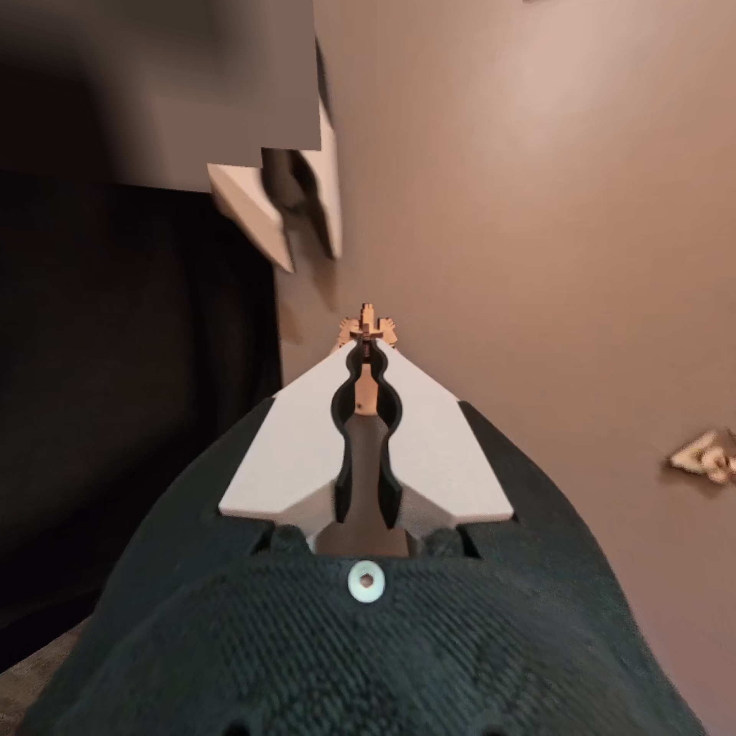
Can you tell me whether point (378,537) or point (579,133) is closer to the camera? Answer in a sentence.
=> Out of point (378,537) and point (579,133), closest to the camera is point (579,133).
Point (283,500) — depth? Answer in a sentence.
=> Relative to the camera, point (283,500) sits at a depth of 2.6 in.
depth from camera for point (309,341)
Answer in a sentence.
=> The distance between the camera and point (309,341) comes out to 8.3 in.
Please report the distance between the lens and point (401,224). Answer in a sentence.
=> Measured from the camera, point (401,224) is 7.5 in away.
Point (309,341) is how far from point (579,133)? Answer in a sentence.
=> The distance of point (579,133) from point (309,341) is about 7.6 in.
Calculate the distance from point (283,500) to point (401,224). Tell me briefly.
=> Straight-line distance, point (283,500) to point (401,224): 6.9 in.
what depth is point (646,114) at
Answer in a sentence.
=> Point (646,114) sits 6.3 in from the camera.
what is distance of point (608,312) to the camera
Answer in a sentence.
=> Seen from the camera, point (608,312) lies at a depth of 6.8 in.
